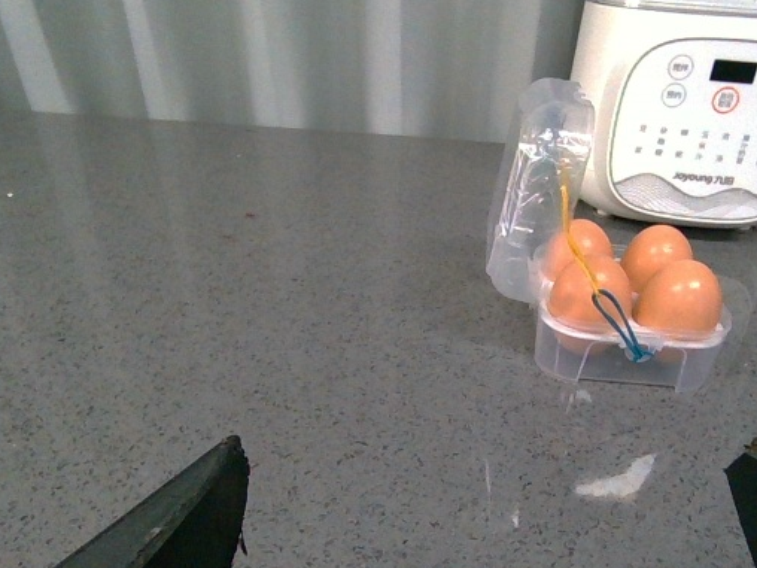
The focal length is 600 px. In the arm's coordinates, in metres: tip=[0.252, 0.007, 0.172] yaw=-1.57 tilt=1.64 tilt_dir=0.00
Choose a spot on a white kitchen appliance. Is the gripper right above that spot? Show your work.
White kitchen appliance: pixel (710, 67)
Spot straight below the gripper: below the image
Gap right in the image ≈ 0.194 m
Gap up in the image ≈ 0.393 m
Image right, in the arm's axes = (cos(yaw), sin(yaw)) = (cos(-1.57), sin(-1.57)) = (0.001, -1.000)
Image up, in the arm's axes = (-sin(yaw), cos(yaw)) = (1.000, 0.001)
Move = gap right × image right + gap up × image up = 0.194 × (0.001, -1.000) + 0.393 × (1.000, 0.001) = (0.393, -0.194) m
Goal = tip + move = (0.252, 0.007) + (0.393, -0.194) = (0.645, -0.187) m
Length of the move = √(0.393² + (-0.194)²) = 0.438 m
Lined up (within 0.02 m)? 0.438 ≥ 0.02, so no
